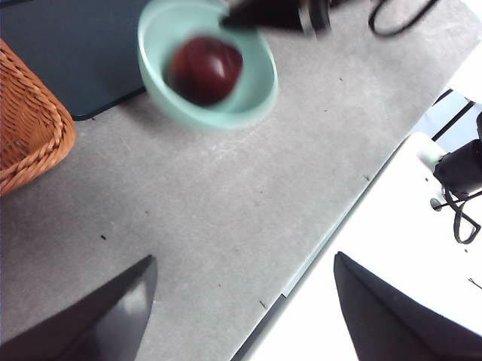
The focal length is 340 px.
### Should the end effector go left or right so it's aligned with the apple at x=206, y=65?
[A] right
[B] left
[B] left

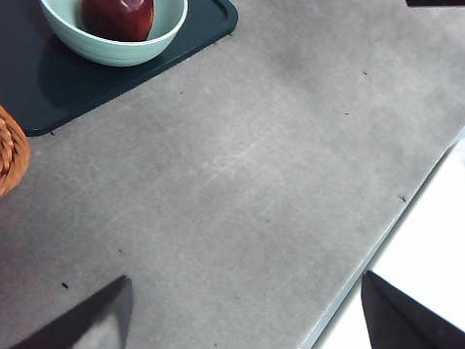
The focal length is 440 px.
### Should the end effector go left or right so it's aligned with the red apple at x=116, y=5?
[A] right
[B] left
[B] left

